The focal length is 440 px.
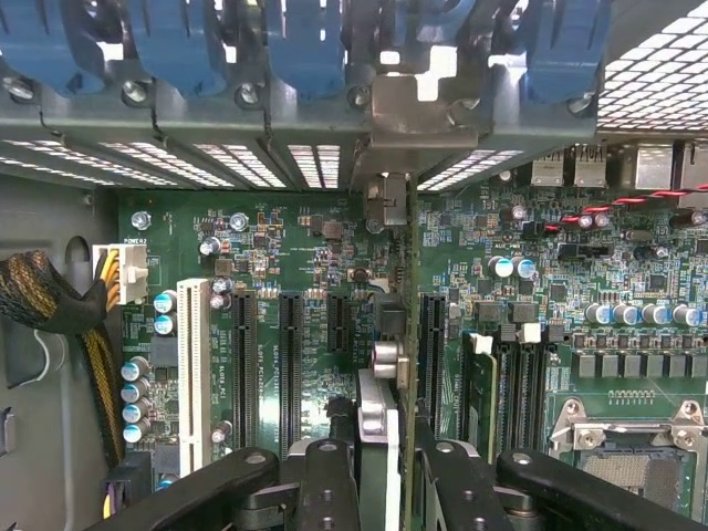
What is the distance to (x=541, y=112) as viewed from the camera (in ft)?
0.264

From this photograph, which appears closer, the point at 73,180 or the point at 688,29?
the point at 688,29

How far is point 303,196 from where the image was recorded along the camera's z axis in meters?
0.187

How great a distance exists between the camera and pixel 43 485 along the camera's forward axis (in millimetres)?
152

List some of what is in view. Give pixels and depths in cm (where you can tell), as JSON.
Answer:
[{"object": "blue retention clips", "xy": [304, 44], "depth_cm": 6.6}, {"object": "gpu", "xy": [412, 332]}, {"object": "motherboard", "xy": [287, 267], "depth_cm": 18.9}]

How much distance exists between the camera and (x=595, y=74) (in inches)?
3.02

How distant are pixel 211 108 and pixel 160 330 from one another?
0.129m

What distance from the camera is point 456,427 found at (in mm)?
196

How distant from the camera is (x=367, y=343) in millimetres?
193

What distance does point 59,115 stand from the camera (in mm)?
78

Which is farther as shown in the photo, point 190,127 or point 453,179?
point 453,179

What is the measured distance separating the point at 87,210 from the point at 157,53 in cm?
13.5

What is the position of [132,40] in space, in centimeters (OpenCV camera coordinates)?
(-3.8, -4.0, 7.5)

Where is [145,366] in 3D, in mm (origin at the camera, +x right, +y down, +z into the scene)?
(-90, 42, 188)

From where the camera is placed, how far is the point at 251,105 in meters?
0.078

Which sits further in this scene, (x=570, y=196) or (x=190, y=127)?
(x=570, y=196)

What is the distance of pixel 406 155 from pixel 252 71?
0.037m
